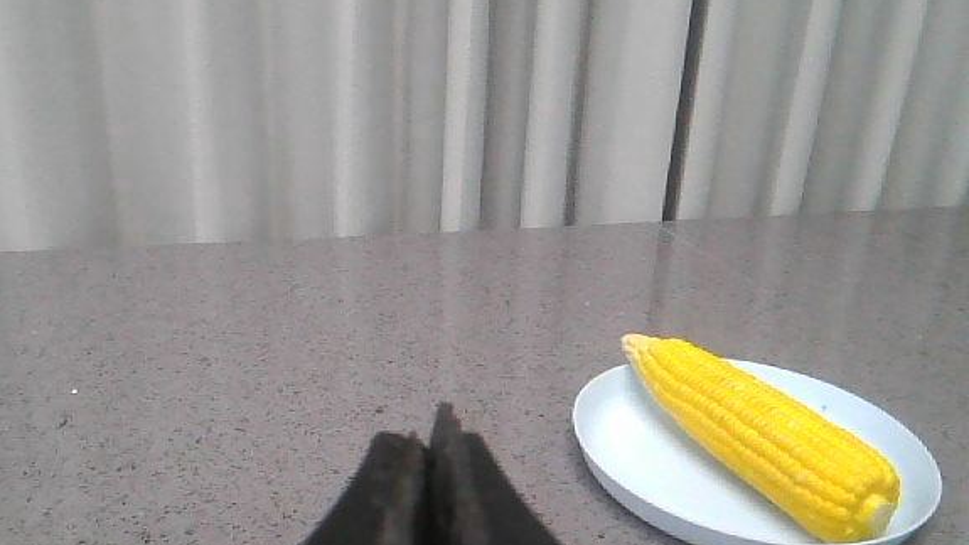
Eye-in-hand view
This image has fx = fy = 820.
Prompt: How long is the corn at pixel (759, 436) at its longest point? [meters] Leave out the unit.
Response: 0.178

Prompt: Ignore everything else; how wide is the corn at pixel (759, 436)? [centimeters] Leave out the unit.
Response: 5.0

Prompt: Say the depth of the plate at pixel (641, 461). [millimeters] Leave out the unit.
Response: 450

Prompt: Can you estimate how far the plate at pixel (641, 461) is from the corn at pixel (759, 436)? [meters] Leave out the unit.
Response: 0.064

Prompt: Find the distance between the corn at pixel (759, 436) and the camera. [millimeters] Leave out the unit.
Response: 414

